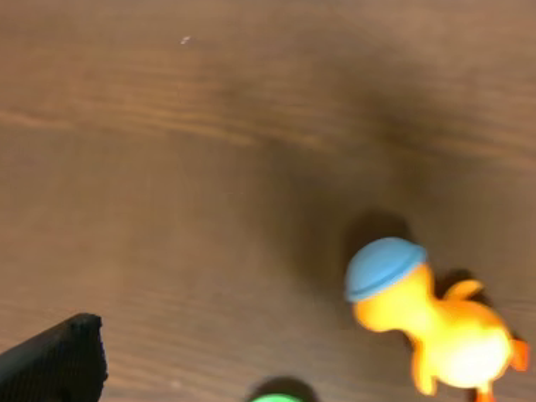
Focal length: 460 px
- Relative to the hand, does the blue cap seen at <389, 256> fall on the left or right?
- Right, as far as I can tell.
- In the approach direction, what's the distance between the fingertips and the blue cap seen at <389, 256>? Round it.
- About 15 centimeters along the axis.
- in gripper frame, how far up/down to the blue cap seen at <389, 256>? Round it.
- Go 9 centimeters down.
